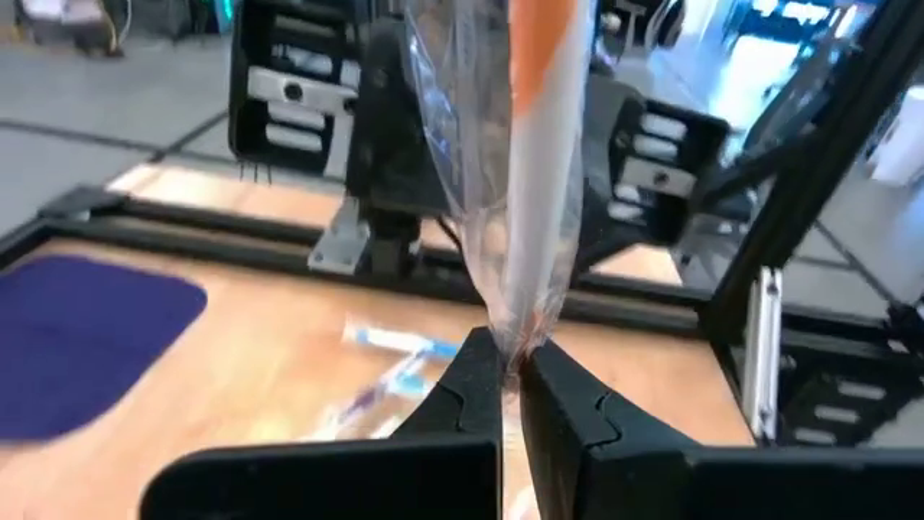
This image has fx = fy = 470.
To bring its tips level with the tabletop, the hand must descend 0.250m.
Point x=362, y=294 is 0.000m above the tabletop.
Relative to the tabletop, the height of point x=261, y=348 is 0.000m.
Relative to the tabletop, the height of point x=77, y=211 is 0.019m.
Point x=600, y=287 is 0.019m above the tabletop.
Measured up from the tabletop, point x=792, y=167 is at 0.204m.
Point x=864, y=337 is 0.019m above the tabletop.
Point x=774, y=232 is 0.145m above the tabletop.
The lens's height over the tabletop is 0.329m.
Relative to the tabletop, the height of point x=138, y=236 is 0.015m.
